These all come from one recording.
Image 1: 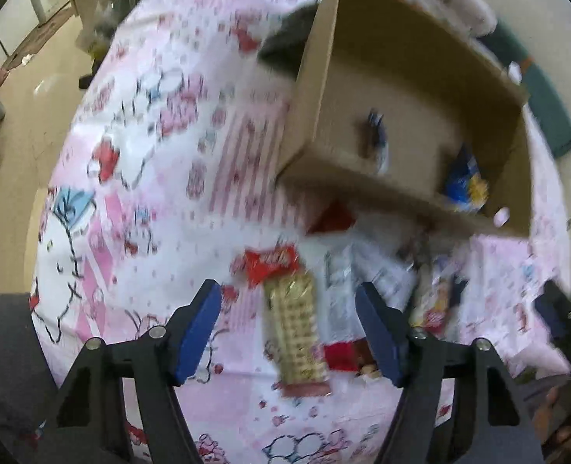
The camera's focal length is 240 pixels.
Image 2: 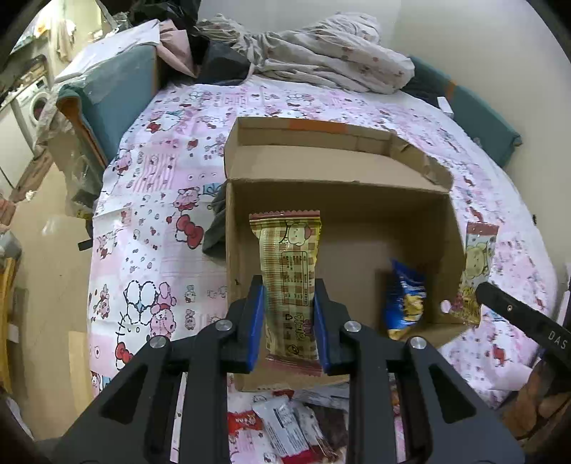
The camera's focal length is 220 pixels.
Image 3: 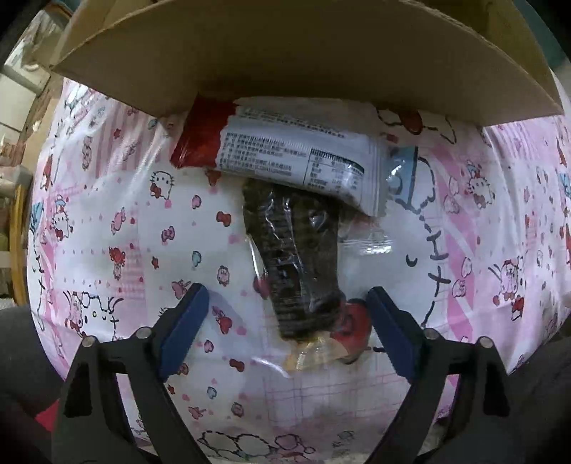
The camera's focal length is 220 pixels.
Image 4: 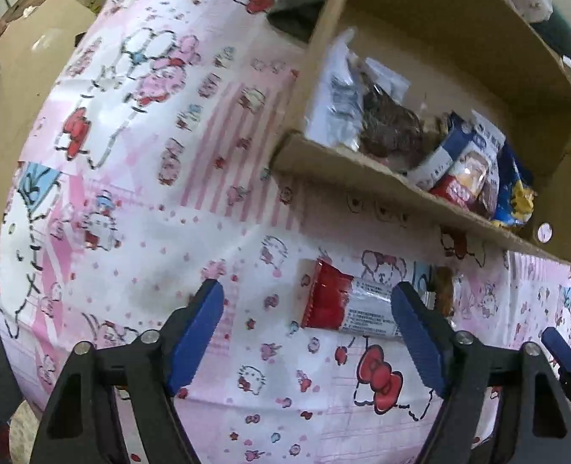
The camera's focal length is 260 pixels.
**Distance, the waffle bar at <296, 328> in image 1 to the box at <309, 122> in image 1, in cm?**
~12.8cm

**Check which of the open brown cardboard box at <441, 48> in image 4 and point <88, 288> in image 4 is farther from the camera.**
the open brown cardboard box at <441, 48> in image 4

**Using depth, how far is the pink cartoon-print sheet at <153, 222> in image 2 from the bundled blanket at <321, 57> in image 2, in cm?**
~85.9cm

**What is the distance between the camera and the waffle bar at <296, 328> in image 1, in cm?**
~15.4cm

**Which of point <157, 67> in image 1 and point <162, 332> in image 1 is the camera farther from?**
point <157, 67> in image 1

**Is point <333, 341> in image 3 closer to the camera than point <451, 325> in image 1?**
yes

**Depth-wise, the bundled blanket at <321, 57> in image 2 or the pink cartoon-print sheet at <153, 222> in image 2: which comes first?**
the pink cartoon-print sheet

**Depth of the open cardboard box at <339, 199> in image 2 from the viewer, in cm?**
~23.9cm

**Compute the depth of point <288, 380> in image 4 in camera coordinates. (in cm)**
~15.0cm

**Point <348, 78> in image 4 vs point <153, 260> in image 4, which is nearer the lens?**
point <348, 78> in image 4

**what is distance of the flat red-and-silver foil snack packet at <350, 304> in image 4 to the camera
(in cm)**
~15.3cm

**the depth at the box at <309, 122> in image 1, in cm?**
~10.8cm

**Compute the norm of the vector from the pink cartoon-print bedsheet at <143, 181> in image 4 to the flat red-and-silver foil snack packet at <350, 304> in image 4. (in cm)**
~15.0cm

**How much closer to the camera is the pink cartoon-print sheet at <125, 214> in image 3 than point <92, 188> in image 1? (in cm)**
4.1cm

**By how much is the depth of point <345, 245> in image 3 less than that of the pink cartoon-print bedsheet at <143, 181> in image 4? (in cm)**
3.5cm

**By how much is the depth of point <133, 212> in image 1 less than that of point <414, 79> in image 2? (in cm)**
73.7cm

